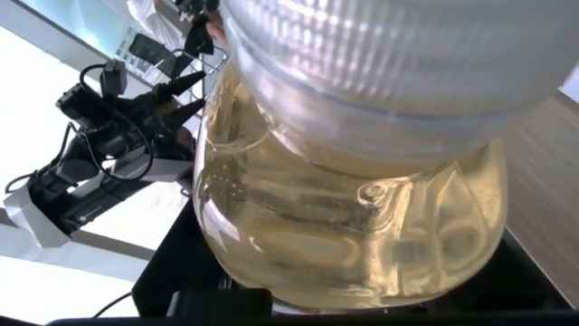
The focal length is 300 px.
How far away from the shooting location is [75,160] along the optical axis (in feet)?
1.437

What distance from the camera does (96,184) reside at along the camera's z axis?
47.6 centimetres

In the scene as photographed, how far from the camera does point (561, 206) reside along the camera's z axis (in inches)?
12.66

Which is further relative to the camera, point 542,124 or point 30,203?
point 30,203

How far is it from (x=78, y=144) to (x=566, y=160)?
642 mm

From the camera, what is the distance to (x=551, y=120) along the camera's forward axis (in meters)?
0.368

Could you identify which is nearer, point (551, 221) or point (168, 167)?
point (551, 221)

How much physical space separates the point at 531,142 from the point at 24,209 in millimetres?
742

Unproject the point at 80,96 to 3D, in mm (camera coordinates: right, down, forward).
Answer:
(-284, -86, 396)

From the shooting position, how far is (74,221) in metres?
0.485

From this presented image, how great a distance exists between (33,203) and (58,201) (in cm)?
3.5

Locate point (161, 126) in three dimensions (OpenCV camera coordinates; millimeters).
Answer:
(-189, -50, 435)

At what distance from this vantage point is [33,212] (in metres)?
0.468

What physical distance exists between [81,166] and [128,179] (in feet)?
0.218

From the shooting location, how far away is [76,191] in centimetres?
47.7

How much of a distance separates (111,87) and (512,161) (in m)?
0.539

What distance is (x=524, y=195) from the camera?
1.143 ft

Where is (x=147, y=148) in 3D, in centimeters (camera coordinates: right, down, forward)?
(-21.9, -1.9, 45.1)

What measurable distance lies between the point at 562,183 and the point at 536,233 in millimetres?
65

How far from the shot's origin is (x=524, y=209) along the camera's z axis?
0.342m
